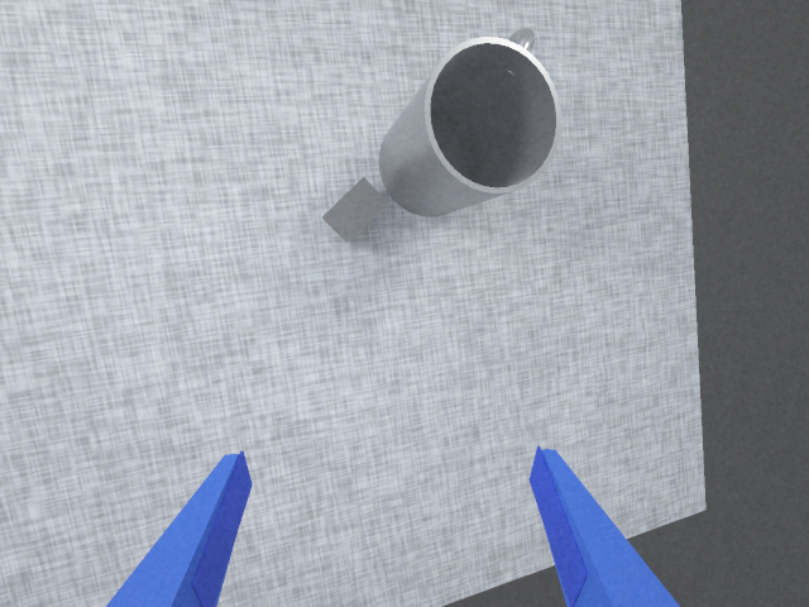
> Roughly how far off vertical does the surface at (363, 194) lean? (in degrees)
90
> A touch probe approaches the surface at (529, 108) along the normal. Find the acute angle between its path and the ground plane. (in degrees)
0
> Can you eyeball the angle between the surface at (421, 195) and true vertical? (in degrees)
0
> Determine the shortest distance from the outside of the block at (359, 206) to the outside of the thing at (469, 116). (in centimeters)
1.0
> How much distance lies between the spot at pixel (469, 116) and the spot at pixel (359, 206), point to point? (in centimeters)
10.0
